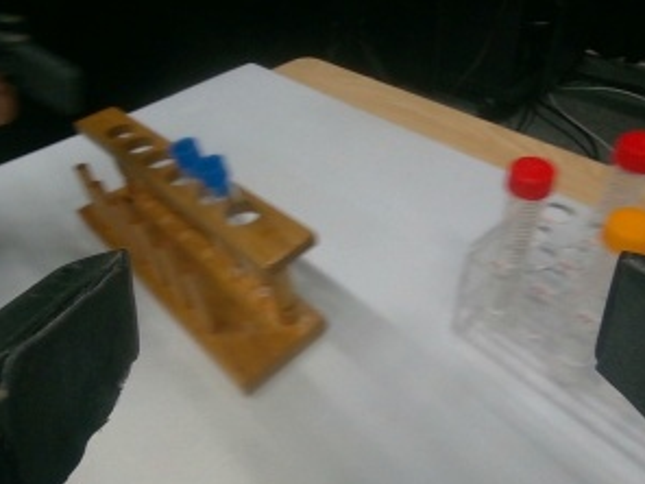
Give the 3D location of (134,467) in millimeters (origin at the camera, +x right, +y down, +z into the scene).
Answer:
(-102, 122, 254)

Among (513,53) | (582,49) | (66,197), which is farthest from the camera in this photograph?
(582,49)

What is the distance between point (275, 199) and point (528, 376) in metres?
0.246

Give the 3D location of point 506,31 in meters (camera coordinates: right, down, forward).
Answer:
(0.555, -0.634, 1.426)

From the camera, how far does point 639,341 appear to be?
0.079 metres

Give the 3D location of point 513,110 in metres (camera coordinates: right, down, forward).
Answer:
(0.684, -0.474, 1.702)

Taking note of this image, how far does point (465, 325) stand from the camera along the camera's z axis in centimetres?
30.1

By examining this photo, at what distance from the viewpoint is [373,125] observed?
0.501 m

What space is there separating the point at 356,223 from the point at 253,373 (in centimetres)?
16.1

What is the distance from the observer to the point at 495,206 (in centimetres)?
39.2

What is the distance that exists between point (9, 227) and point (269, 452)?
0.326 metres

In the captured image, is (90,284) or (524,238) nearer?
(90,284)

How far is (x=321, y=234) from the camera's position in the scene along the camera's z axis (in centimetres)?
38.3

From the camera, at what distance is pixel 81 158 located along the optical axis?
50.0 centimetres

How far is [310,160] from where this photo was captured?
462 mm

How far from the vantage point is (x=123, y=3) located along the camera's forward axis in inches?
41.60

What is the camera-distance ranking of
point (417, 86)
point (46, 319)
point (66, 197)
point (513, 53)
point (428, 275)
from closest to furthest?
point (46, 319) → point (428, 275) → point (66, 197) → point (513, 53) → point (417, 86)

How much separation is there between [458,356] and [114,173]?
14.73 inches

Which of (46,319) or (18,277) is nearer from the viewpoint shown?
(46,319)

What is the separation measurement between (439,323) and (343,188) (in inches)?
6.43

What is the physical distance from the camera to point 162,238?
1.235 ft

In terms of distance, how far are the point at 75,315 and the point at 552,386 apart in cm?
27.0

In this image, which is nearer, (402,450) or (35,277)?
(402,450)
